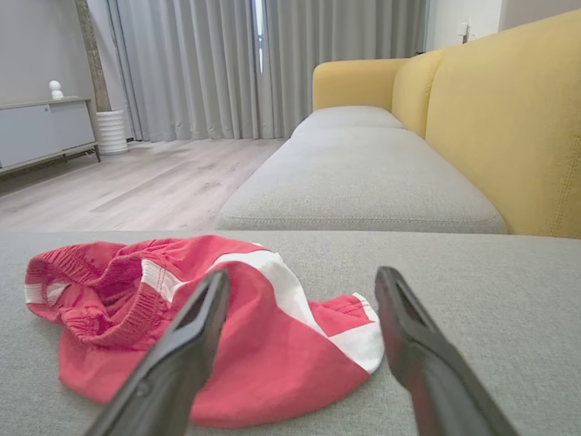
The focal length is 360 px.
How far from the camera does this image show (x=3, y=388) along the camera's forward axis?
240mm

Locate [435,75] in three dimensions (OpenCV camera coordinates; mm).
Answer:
(589, -577, 1508)

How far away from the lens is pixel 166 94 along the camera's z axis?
3905 millimetres

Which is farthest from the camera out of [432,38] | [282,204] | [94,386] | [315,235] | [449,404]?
[432,38]

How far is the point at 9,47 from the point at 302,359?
337.4 centimetres

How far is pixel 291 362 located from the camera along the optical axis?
21.8 cm

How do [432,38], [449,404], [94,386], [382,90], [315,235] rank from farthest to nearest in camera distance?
1. [432,38]
2. [382,90]
3. [315,235]
4. [94,386]
5. [449,404]

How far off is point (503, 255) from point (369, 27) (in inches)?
139.53

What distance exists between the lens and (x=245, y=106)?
3828 mm

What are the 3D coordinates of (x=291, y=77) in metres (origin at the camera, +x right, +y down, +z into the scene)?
(0.016, -1.365, 3.675)

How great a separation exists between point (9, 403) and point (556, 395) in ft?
1.17

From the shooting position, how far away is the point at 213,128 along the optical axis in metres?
3.95

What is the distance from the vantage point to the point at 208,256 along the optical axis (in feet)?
0.95

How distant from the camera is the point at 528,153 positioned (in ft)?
2.09

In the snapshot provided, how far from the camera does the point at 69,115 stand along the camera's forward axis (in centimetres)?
271.0

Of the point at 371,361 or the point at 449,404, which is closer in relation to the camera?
the point at 449,404

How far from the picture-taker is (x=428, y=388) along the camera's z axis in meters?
0.07

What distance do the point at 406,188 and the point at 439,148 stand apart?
67.0 cm

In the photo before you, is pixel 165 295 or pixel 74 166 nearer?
pixel 165 295

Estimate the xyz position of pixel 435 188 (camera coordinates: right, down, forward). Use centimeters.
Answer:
(29.0, -5.8, 72.6)

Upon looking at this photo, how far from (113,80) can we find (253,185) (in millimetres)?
3663

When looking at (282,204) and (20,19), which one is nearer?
(282,204)

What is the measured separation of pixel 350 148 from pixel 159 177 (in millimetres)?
1718
